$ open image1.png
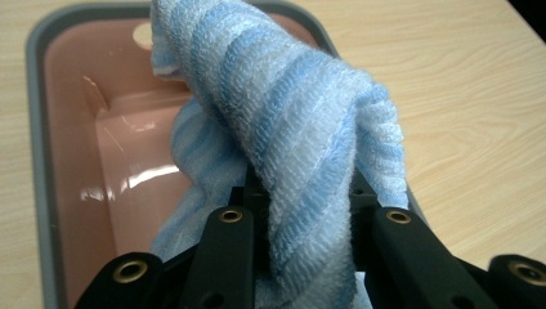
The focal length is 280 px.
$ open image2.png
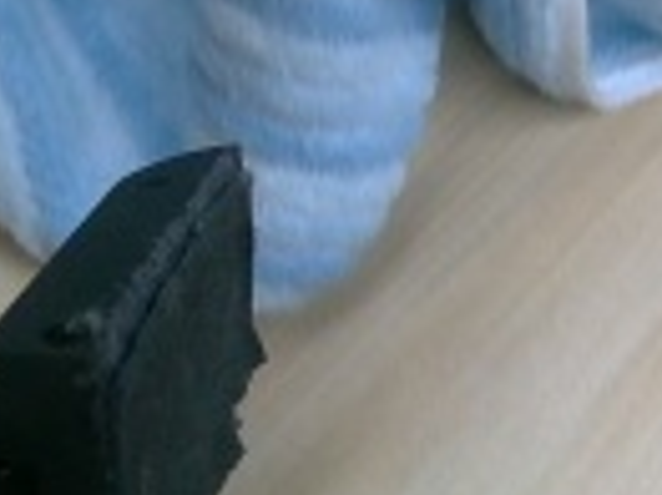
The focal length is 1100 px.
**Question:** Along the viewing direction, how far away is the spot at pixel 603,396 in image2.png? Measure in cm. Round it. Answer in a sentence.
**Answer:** The distance from the camera to the spot at pixel 603,396 in image2.png is 18 centimetres.

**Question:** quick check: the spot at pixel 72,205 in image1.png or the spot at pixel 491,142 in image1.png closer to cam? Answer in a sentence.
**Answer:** Checking the spot at pixel 72,205 in image1.png against the spot at pixel 491,142 in image1.png, the one with less depth is the spot at pixel 72,205 in image1.png.

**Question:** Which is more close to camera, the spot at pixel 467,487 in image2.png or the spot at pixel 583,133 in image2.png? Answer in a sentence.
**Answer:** Of the spot at pixel 467,487 in image2.png and the spot at pixel 583,133 in image2.png, the lower depth value goes to the spot at pixel 467,487 in image2.png.

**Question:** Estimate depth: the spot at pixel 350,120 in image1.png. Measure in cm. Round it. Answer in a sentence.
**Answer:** The spot at pixel 350,120 in image1.png sits 8 centimetres from the camera.

